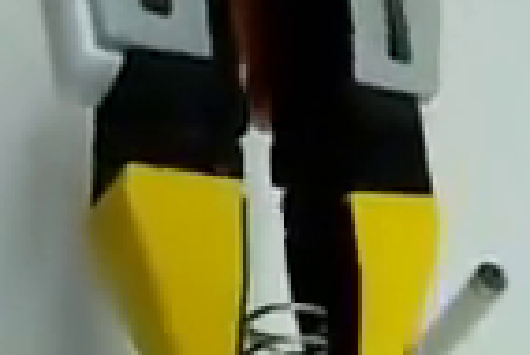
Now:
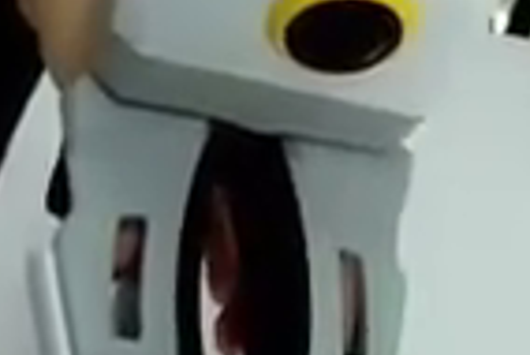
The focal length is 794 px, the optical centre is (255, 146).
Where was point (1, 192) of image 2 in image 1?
out of view
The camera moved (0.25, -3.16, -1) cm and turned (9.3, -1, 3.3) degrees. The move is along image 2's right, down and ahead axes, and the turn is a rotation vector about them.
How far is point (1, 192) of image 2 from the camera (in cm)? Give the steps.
Same point in image 1: out of view, so can't triangulate
Estimated depth ≈ 37.2 cm
